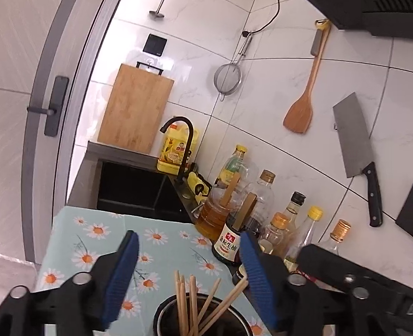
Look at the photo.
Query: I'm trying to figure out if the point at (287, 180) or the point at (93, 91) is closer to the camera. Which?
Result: The point at (287, 180)
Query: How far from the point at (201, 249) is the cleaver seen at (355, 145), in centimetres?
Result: 46.2 cm
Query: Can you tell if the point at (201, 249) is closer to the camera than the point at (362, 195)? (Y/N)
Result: N
